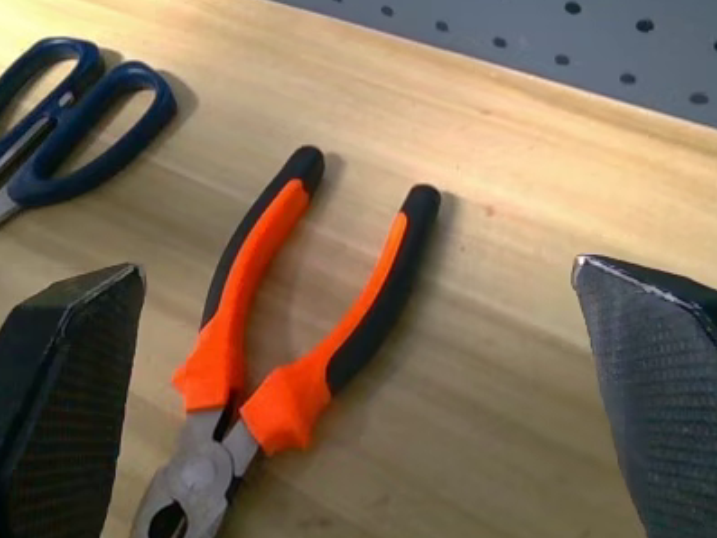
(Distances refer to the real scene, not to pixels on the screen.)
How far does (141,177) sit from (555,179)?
0.16 meters

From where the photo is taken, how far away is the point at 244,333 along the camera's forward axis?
237 millimetres

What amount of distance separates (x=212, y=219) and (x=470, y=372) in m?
0.11

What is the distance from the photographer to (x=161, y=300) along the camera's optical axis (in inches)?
9.79

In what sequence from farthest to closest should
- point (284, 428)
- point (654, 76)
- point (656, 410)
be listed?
point (654, 76) > point (284, 428) > point (656, 410)

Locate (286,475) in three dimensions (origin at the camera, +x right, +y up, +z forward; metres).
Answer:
(-0.022, -0.062, 0.215)

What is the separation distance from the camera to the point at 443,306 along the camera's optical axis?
23.7 centimetres

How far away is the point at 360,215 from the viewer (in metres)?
0.26

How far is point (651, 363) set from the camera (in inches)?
3.45

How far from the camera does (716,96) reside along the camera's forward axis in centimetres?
25.5

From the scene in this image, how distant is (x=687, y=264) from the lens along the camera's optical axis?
237mm

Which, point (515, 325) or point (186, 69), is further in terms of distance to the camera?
point (186, 69)

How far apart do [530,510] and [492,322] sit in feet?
0.19

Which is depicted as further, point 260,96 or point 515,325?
point 260,96

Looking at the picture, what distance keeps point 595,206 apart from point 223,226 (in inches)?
5.20

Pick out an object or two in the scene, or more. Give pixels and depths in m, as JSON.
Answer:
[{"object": "pliers", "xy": [288, 405], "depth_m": 0.205}]

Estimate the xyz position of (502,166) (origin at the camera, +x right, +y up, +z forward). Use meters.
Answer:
(0.052, 0.037, 0.262)

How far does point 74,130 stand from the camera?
287 mm
